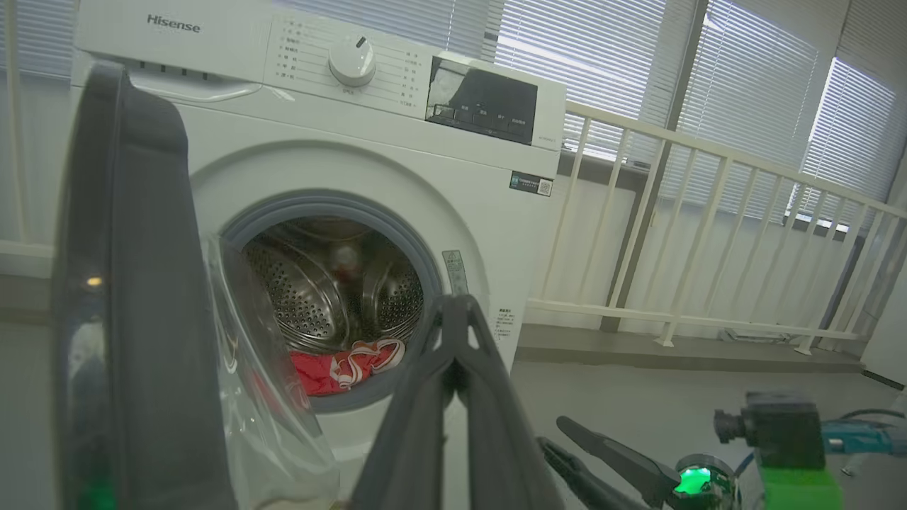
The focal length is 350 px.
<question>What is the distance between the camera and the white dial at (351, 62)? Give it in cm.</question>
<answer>around 39.6 centimetres</answer>
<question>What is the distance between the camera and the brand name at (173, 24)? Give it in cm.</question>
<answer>around 35.3 centimetres</answer>
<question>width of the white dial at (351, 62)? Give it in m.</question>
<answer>around 0.056 metres</answer>
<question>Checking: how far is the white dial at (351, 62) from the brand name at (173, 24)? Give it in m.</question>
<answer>around 0.193 metres</answer>
